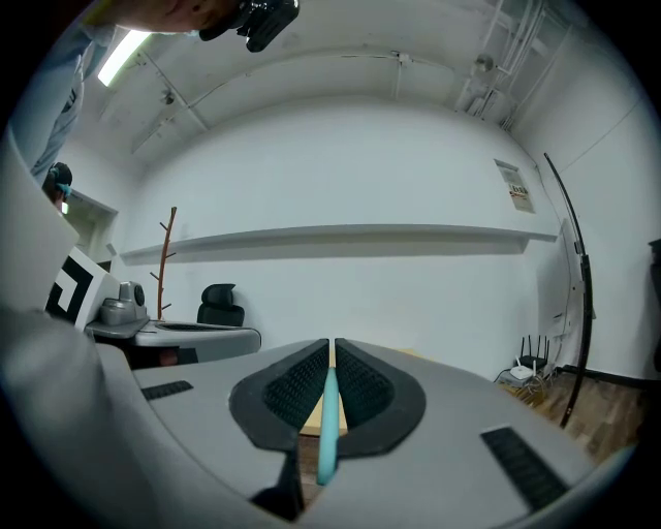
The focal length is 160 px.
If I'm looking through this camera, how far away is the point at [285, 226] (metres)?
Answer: Roughly 0.890 m.
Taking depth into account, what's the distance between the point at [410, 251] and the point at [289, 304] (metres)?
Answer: Roughly 0.850 m.
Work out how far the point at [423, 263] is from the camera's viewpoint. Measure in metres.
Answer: Roughly 0.938 m.
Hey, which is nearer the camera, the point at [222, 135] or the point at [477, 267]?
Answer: The point at [477, 267].
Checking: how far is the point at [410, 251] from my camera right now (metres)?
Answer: Roughly 0.960 m.
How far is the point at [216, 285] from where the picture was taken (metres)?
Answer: Roughly 0.922 m.
